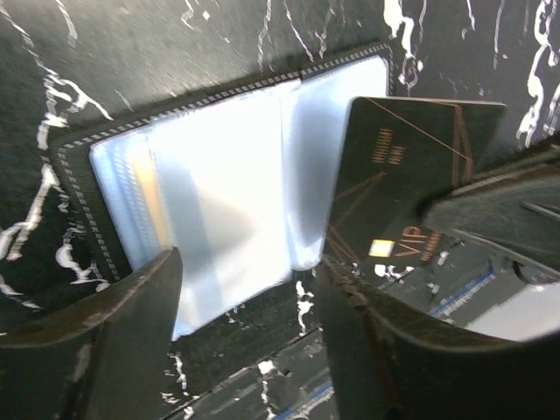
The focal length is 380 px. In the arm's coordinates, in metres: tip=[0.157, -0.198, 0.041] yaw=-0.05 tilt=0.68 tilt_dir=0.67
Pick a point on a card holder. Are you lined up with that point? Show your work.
Card holder: at (205, 179)
Where the gripper would land if it went straight down: (226, 241)
Offset right in the image: about -0.007 m
Offset up in the image: about 0.030 m
Image right, in the arm's axes = (cos(yaw), sin(yaw)) = (cos(-0.05), sin(-0.05)) = (0.999, -0.050)
Image up, in the arm's axes = (-sin(yaw), cos(yaw)) = (0.050, 0.999)
Move = offset right * image right + offset up * image up = -0.007 * (0.999, -0.050) + 0.030 * (0.050, 0.999) = (-0.005, 0.030) m
New position = tip + move = (0.157, -0.198) + (-0.005, 0.030) = (0.152, -0.168) m
Length of the move = sqrt((-0.005)^2 + 0.030^2) = 0.030 m
Lined up (within 0.02 m)? 0.030 >= 0.02, so no
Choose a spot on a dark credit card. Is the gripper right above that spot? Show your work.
Dark credit card: at (416, 139)
Where the gripper would land if it went straight down: (226, 241)
Offset right in the image: about 0.061 m
Offset up in the image: about 0.045 m
Image right, in the arm's axes = (cos(yaw), sin(yaw)) = (cos(-0.05), sin(-0.05)) = (0.999, -0.050)
Image up, in the arm's axes = (-sin(yaw), cos(yaw)) = (0.050, 0.999)
Move = offset right * image right + offset up * image up = 0.061 * (0.999, -0.050) + 0.045 * (0.050, 0.999) = (0.063, 0.042) m
New position = tip + move = (0.157, -0.198) + (0.063, 0.042) = (0.220, -0.156) m
Length of the move = sqrt(0.063^2 + 0.042^2) = 0.076 m
Lined up (within 0.02 m)? 0.076 >= 0.02, so no
